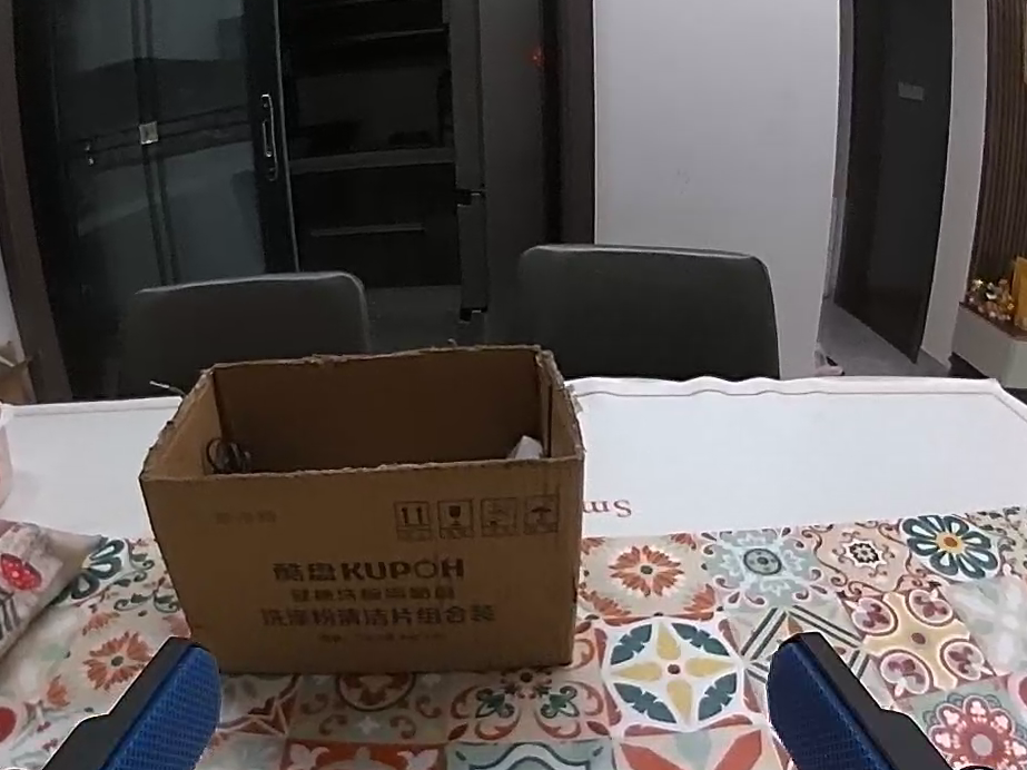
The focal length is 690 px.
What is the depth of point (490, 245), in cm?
173.9
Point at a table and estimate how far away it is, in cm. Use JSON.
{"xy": [816, 438], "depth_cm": 64.4}
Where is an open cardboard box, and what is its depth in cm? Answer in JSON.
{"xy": [371, 550], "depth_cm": 34.6}
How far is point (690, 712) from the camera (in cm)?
36.4
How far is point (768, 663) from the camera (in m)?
0.391
